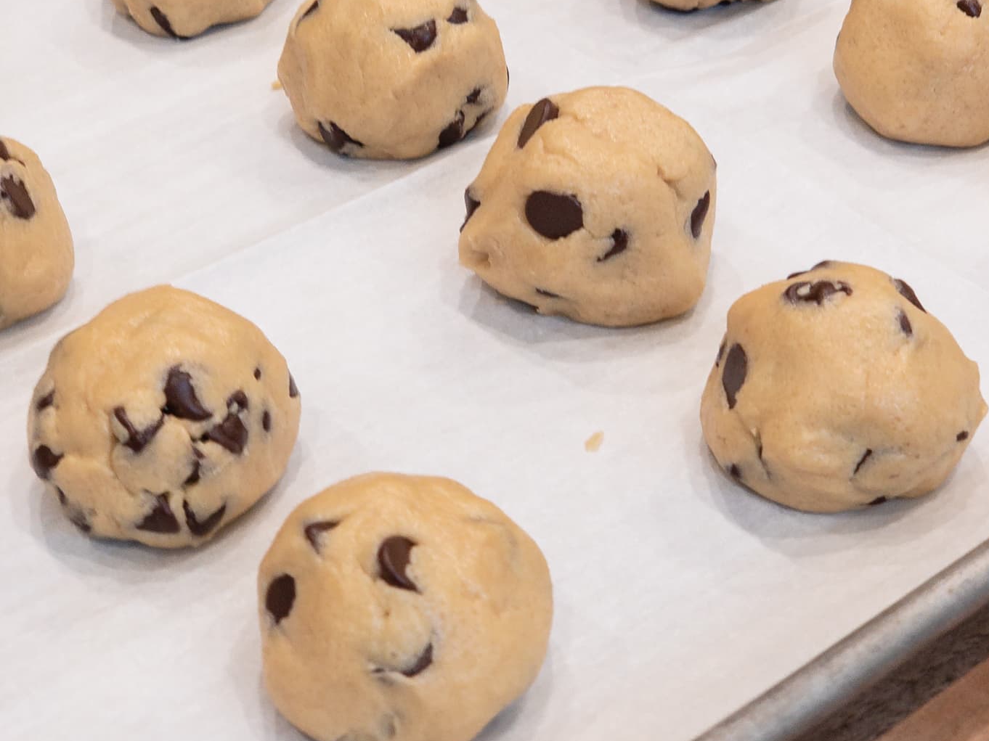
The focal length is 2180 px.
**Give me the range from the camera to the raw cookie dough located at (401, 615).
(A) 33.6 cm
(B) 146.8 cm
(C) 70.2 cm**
(A) 33.6 cm

